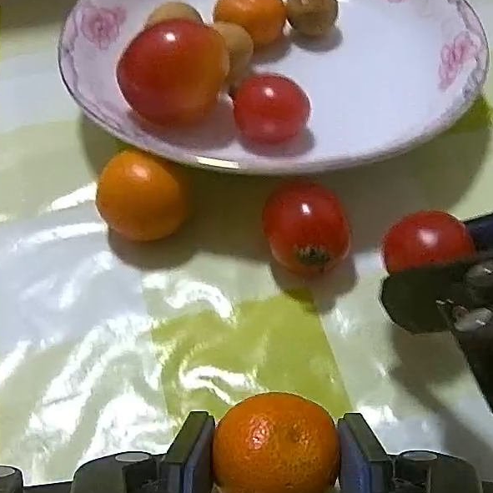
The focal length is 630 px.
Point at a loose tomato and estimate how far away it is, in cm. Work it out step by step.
Pixel: (306, 229)
Endpoints: (290, 182), (322, 274)
Apparent size = √((322 − 290)² + (274 − 182)²) = 97 px
Physical size ≈ 3.3 cm
Distance = focal length × physical size / apparent size = 630 × 3.3 / 97 = 21.4 cm
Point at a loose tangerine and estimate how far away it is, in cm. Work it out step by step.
Pixel: (142, 195)
Endpoints: (97, 184), (189, 218)
Apparent size = √((189 − 97)² + (218 − 184)²) = 98 px
Physical size ≈ 3.4 cm
Distance = focal length × physical size / apparent size = 630 × 3.4 / 98 = 21.9 cm
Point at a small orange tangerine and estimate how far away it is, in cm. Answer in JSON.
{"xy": [273, 444], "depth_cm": 13.6}
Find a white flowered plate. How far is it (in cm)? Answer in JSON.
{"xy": [408, 98], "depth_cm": 25.9}
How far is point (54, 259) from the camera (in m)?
0.219
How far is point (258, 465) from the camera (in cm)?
13.5
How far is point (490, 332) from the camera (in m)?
0.109
